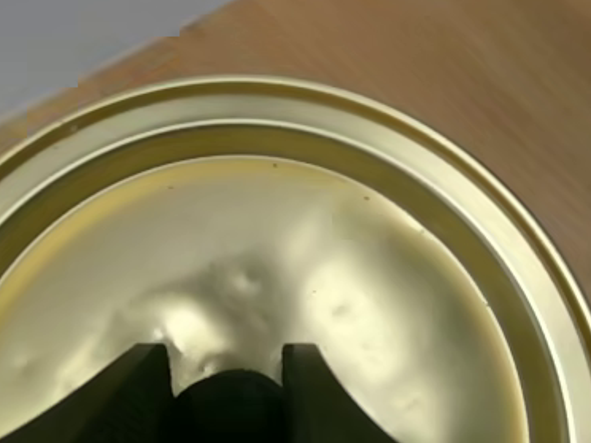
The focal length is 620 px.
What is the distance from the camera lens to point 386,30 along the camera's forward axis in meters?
0.406

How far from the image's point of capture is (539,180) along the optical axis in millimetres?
350

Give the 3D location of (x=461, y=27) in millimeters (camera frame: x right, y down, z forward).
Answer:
(109, -127, 403)

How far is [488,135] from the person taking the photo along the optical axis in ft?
1.199

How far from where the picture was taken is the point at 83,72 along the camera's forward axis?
0.401 metres

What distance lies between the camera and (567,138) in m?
0.361

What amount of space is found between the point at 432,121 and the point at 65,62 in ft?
0.759

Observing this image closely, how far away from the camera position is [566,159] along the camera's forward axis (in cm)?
35.5

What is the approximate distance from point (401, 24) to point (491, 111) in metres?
0.087

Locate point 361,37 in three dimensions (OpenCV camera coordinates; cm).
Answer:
(4.3, -12.1, 40.4)

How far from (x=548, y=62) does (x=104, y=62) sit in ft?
0.939

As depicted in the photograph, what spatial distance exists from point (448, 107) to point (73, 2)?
230 millimetres

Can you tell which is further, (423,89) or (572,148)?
(423,89)

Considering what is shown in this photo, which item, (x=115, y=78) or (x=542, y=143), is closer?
(x=542, y=143)

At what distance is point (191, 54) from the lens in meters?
0.407

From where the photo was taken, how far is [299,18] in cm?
41.5
